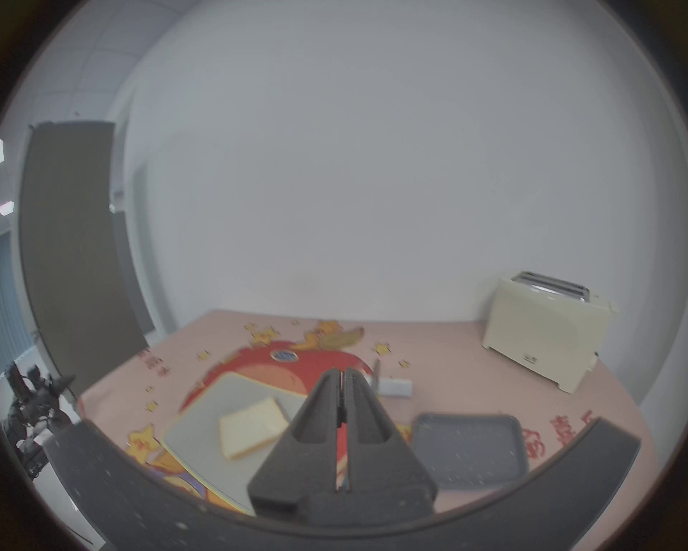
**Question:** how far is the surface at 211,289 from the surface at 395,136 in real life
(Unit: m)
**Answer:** approximately 0.786 metres

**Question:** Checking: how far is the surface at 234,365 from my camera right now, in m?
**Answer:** approximately 0.350 metres

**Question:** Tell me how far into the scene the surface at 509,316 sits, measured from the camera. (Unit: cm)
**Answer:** approximately 27.2 centimetres

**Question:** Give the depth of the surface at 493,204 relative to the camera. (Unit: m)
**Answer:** approximately 0.342 metres

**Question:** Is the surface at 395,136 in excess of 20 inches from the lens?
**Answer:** no

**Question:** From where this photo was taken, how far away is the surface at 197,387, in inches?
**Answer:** approximately 10.9 inches

